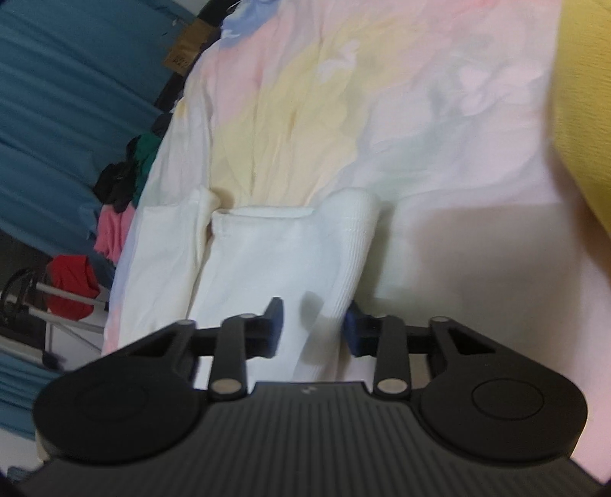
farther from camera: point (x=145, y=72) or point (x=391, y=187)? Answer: Point (x=145, y=72).
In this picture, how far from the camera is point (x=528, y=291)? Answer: 11 cm.
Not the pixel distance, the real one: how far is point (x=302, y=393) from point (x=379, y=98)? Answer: 22 cm.
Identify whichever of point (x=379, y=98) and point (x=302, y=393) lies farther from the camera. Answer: Point (x=379, y=98).
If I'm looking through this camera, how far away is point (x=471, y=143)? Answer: 15 cm.
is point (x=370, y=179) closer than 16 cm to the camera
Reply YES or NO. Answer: NO.
